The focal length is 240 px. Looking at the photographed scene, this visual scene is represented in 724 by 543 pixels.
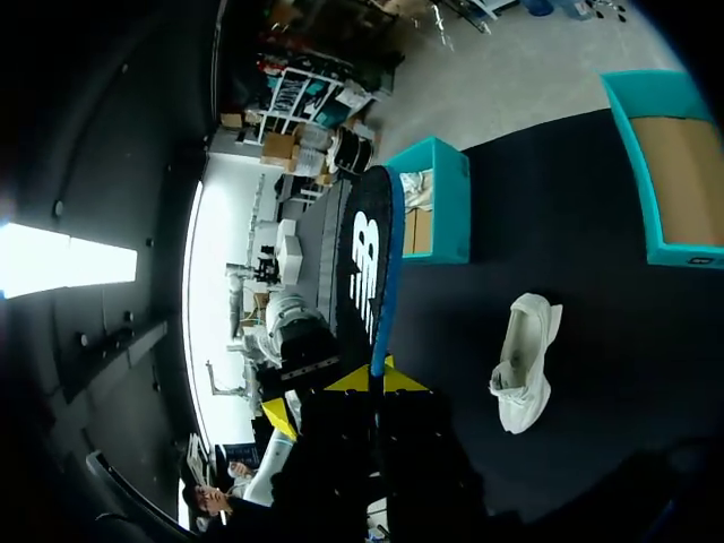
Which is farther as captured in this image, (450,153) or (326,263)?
(326,263)

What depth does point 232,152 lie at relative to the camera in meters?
3.652

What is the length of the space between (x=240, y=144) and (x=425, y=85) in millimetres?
3881

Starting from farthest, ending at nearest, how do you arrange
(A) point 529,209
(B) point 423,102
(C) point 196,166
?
(C) point 196,166 > (B) point 423,102 > (A) point 529,209

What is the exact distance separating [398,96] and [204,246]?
4137mm

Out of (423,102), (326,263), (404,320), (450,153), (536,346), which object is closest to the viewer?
(536,346)

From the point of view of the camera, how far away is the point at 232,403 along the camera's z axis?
12.735 ft

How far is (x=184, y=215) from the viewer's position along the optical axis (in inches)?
130.18

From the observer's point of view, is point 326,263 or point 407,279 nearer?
point 407,279

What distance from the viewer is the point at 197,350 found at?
3.561 meters

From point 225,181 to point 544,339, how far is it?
518.1cm

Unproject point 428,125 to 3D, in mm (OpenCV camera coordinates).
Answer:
(467, -1429, 1844)

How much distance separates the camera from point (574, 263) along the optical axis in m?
0.334

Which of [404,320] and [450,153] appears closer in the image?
[450,153]

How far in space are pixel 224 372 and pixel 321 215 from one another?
424.0 centimetres

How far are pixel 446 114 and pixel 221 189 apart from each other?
13.923ft

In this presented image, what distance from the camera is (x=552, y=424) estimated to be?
31.4 cm

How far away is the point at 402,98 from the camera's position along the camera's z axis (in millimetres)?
2199

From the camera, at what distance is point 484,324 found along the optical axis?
19.92 inches

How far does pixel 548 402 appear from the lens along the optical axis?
1.111 feet

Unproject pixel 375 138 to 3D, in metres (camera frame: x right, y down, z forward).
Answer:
(-0.035, -1.751, 2.607)

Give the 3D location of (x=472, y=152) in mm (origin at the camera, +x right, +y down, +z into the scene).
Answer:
(259, -347, 550)

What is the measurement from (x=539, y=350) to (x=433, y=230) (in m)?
0.314
